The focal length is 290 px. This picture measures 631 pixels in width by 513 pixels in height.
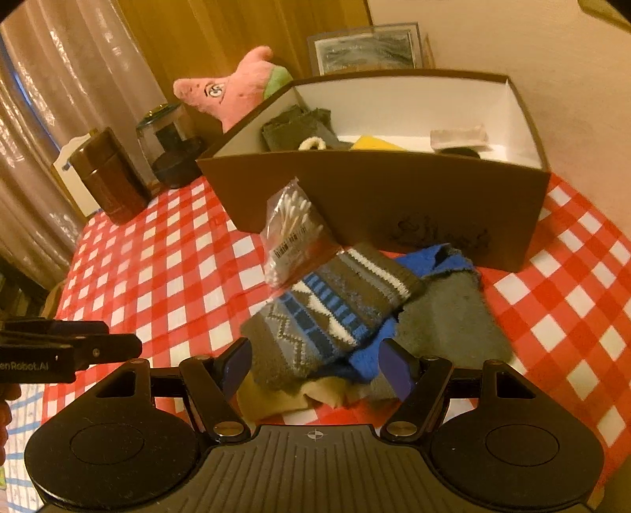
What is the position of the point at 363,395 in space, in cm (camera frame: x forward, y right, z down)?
(21.3, 3.7, 9.5)

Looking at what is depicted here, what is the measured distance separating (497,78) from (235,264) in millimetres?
424

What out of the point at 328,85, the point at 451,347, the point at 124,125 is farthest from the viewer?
the point at 124,125

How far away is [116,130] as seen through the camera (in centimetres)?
106.2

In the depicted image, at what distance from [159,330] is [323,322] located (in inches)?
8.65

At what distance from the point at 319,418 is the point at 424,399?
0.168 m

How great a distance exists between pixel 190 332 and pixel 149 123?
39.6 cm

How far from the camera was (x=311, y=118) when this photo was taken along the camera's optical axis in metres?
0.428

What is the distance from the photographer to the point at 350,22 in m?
0.488

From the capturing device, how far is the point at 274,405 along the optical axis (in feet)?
0.694

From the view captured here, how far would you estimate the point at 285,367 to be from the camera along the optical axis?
0.652 ft

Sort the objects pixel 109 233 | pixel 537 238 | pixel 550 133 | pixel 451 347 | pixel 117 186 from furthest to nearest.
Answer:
pixel 109 233, pixel 117 186, pixel 550 133, pixel 537 238, pixel 451 347

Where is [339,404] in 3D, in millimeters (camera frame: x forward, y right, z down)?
(199, 17, 95)

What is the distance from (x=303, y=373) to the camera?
0.197 m

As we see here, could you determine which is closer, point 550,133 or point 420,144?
point 550,133

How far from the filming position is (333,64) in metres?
0.460

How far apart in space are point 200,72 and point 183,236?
1.219ft

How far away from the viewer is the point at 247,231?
374mm

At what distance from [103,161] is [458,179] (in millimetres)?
581

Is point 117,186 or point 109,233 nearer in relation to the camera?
point 117,186

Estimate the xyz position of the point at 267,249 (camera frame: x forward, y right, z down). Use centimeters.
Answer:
(27.3, -4.5, -2.2)

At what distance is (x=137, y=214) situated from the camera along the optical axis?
522 millimetres

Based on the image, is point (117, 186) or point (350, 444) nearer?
point (350, 444)
